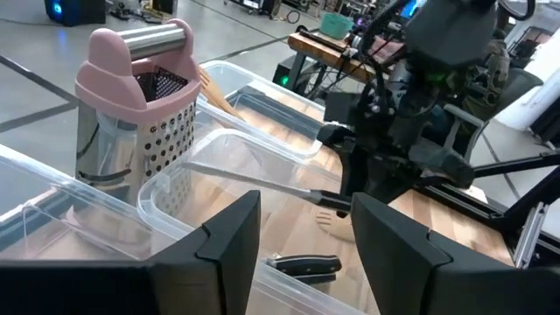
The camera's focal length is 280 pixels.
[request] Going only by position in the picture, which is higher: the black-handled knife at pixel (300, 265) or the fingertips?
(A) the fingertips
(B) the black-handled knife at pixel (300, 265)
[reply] A
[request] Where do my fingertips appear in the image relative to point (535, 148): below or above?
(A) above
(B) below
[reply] B
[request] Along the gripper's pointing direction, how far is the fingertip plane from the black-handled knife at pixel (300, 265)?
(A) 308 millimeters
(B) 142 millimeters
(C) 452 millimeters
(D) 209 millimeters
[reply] D
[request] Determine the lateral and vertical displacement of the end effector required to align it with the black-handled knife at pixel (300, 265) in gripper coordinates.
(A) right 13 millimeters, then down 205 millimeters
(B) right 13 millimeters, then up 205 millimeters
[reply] A
